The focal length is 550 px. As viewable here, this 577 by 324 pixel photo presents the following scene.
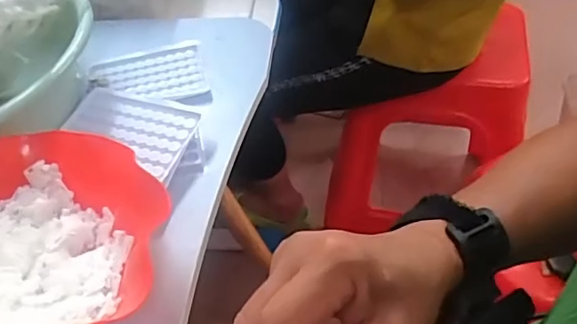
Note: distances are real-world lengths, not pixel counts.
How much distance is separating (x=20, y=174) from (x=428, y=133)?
115.3cm

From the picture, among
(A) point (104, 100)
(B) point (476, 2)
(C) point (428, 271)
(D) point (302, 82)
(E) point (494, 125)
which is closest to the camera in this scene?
(C) point (428, 271)

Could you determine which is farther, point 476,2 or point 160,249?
point 476,2

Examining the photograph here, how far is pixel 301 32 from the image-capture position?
98.4cm

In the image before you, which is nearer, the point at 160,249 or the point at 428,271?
the point at 428,271

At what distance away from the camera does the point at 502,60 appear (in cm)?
111.5

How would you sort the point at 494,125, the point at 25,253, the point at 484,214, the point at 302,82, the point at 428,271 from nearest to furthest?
1. the point at 428,271
2. the point at 484,214
3. the point at 25,253
4. the point at 302,82
5. the point at 494,125

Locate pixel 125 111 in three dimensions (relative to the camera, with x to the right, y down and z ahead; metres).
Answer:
(-0.158, -0.049, 0.523)

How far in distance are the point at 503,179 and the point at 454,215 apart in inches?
2.26

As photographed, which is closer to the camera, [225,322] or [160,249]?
[160,249]

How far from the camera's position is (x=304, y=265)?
25.4 cm

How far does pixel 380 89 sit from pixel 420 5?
0.16m

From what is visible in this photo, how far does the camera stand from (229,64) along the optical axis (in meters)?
0.61

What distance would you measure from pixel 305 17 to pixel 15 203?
2.106ft

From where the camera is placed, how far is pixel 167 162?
47.9cm

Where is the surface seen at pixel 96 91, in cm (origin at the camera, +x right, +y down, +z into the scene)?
(-19.4, -7.1, 54.5)

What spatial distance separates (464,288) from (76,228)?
0.941ft

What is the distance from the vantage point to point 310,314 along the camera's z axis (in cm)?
24.4

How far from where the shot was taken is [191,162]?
494 millimetres

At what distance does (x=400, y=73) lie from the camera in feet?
2.92

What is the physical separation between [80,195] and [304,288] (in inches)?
10.56

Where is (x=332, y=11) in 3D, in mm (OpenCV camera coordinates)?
(73, -256, 952)

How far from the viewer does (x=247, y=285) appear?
1.28m
